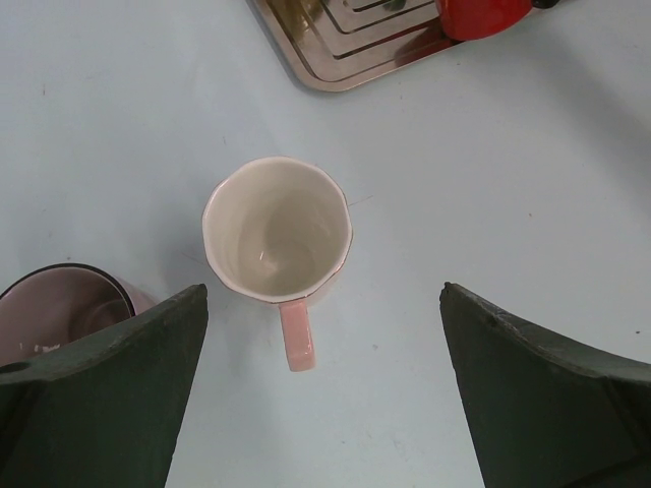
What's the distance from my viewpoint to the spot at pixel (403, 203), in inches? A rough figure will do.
about 14 in

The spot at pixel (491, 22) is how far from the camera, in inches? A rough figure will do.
about 14 in

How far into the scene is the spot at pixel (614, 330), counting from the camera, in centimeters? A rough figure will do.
about 33 cm

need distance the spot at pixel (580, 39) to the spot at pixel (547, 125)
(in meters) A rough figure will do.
about 0.12 m

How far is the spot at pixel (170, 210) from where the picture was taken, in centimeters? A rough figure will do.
about 33 cm

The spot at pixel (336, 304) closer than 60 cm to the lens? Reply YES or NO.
YES

